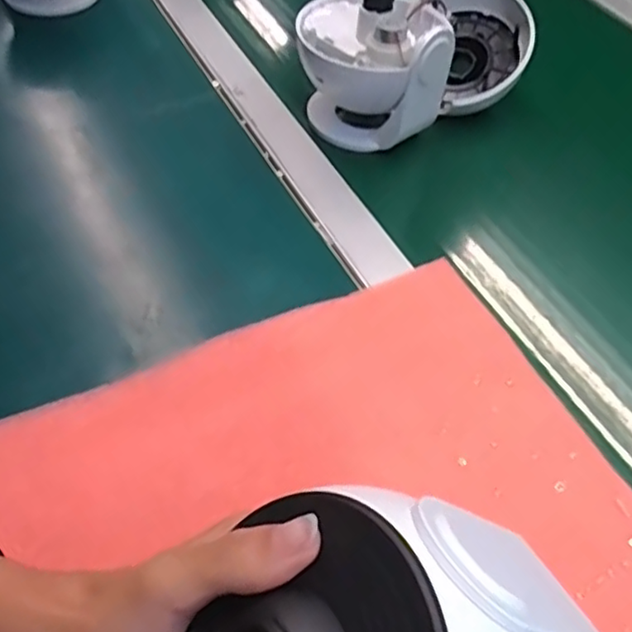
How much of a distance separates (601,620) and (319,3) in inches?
18.17

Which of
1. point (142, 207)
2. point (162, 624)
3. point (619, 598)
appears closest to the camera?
point (162, 624)

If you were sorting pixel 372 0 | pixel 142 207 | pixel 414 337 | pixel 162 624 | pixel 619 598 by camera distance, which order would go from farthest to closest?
1. pixel 142 207
2. pixel 372 0
3. pixel 414 337
4. pixel 619 598
5. pixel 162 624

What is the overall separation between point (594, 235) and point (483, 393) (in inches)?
12.51

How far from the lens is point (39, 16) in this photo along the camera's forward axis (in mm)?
630

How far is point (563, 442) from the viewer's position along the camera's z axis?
13.81 inches

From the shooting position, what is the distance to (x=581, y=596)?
0.983ft

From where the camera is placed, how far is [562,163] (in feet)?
1.94

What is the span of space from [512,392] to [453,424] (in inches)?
1.69

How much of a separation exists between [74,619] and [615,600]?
0.788 feet

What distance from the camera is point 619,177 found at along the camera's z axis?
600mm

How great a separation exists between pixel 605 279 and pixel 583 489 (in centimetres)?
34.8

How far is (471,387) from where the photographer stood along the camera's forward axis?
14.73 inches

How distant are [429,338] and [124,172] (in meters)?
0.34

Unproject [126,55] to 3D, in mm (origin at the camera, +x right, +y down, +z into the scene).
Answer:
(-175, -241, 611)

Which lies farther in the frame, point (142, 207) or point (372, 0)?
point (142, 207)

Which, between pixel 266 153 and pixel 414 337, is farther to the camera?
pixel 266 153

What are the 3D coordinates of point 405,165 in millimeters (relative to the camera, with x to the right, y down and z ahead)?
(75, -125, 550)

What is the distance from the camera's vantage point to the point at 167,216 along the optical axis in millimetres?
618

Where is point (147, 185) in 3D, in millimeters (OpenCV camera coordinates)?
(-154, -118, 596)

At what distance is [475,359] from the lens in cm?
38.9

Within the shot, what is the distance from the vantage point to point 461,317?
1.339 feet

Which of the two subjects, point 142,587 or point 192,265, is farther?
point 192,265
